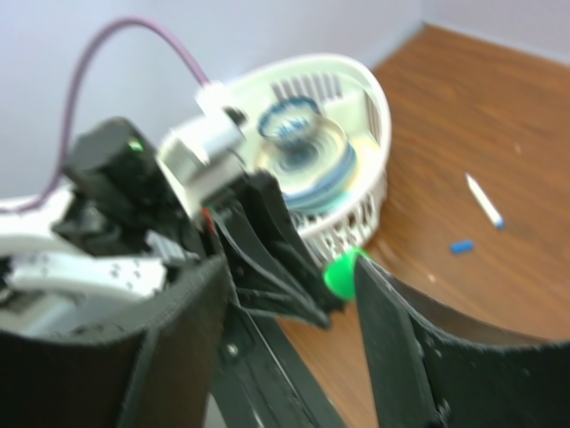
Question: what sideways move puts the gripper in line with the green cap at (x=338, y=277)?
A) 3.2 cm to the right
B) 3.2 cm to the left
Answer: A) 3.2 cm to the right

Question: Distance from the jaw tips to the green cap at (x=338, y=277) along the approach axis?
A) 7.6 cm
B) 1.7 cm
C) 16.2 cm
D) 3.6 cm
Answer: D) 3.6 cm

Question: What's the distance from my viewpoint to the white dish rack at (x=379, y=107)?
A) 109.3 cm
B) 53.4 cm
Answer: B) 53.4 cm

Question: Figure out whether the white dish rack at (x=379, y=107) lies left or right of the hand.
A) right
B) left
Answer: A) right

